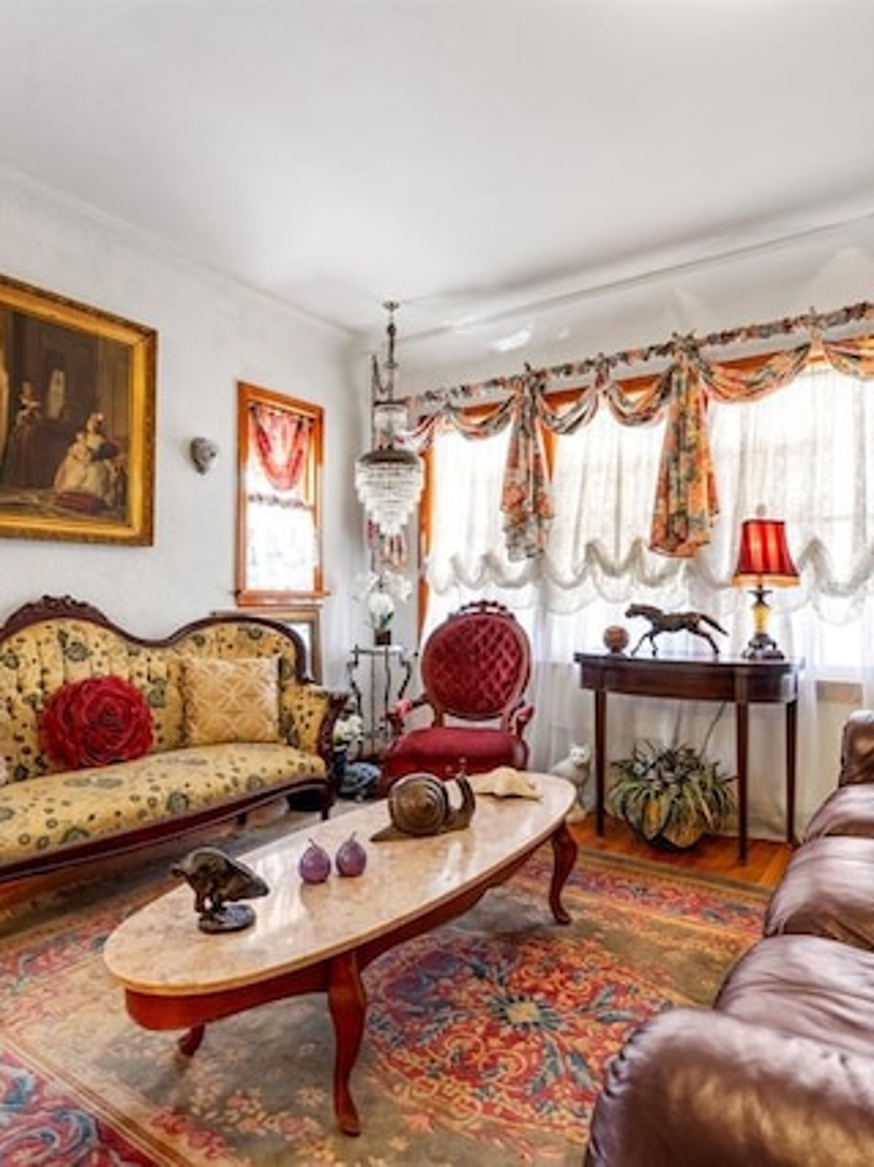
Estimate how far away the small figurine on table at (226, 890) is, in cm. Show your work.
Edge pixels: (204, 847), (244, 929)
True size ≈ 19.9 cm
Size in pixels = √((244 - 204)² + (929 - 847)²) = 91 px
Focal length ≈ 730 px
Distance from the camera = focal length × true size / size in pixels = 730 × 19.9 / 91 = 159.6 cm
